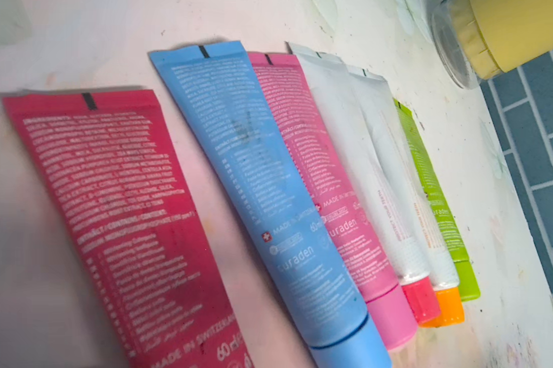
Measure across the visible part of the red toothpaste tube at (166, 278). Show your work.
Physical span ~ 3.4 cm
Opposite edges: (104, 308), (213, 256)
Apparent span = sqrt((213 - 104)**2 + (308 - 256)**2) = 121 px
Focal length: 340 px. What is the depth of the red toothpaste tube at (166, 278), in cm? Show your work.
Depth = focal length * physical span / apparent span = 340 * 3.4 / 121 = 9.6 cm
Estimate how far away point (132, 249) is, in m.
0.098
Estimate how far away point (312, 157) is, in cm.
16.2
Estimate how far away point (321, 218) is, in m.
0.154
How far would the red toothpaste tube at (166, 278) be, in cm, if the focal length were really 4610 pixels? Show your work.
Depth = focal length * physical span / apparent span = 4610 * 3.4 / 121 = 129.5 cm
